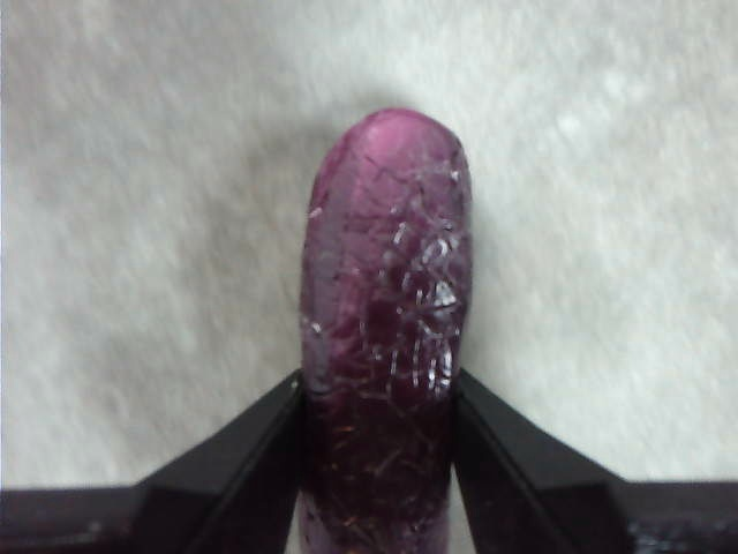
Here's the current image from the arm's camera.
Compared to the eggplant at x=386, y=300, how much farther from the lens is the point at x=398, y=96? ~2.0 inches
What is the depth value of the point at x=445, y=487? ~4.5 inches
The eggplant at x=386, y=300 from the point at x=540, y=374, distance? ~2.8 inches
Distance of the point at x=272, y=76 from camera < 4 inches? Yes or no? no
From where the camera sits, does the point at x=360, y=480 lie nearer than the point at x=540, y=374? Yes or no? yes
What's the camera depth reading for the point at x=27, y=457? ~5.8 inches
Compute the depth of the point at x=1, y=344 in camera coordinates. ~5.8 inches
